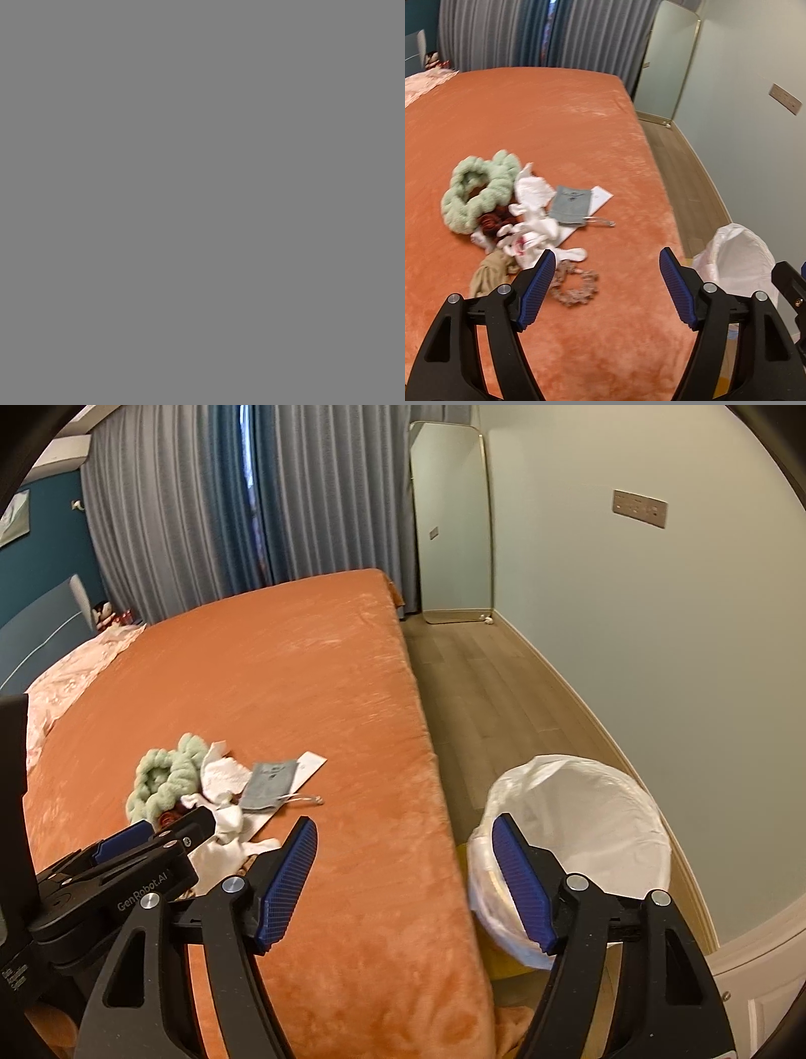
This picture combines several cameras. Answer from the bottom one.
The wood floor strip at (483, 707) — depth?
129.1 centimetres

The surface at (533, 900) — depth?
8.3 centimetres

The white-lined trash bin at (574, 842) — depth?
43.8 centimetres

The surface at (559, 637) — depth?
126.5 centimetres

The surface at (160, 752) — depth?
39.8 centimetres

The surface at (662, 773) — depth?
75.6 centimetres

